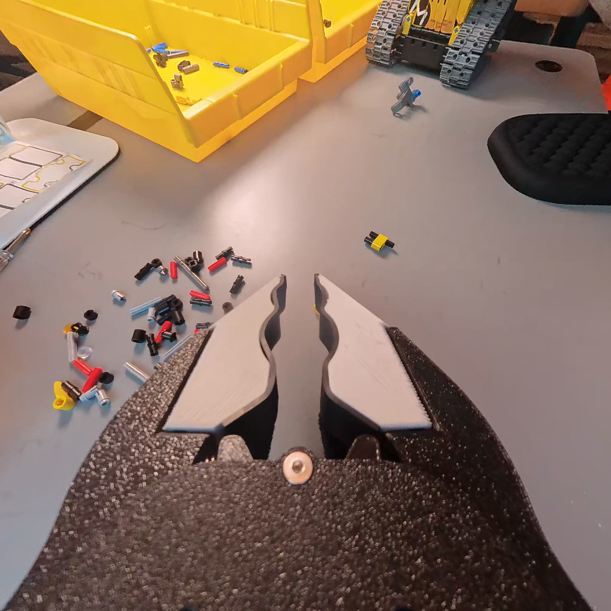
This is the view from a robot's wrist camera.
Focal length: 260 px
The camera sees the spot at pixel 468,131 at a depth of 0.302 m.
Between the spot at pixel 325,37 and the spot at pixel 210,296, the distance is 0.341 m.
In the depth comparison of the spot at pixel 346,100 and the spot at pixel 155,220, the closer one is the spot at pixel 155,220.
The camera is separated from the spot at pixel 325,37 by 0.303 m.
